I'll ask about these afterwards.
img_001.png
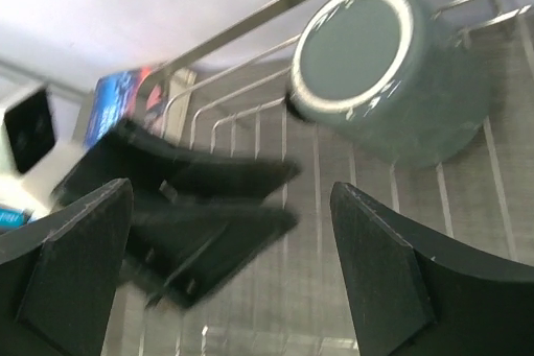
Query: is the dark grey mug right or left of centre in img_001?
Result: Right
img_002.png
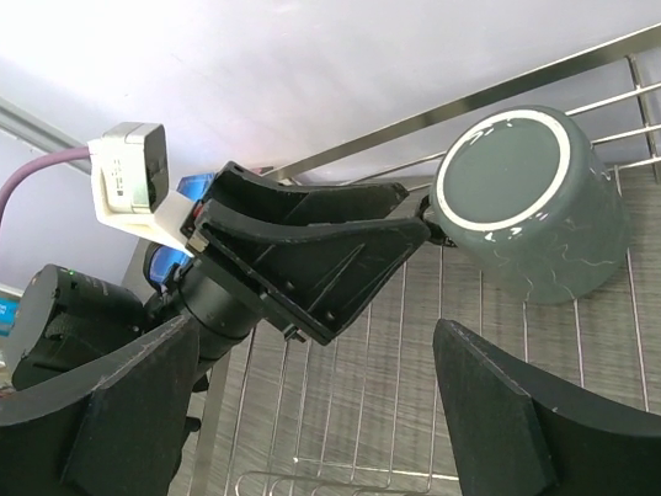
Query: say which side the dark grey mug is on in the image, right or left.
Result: Right
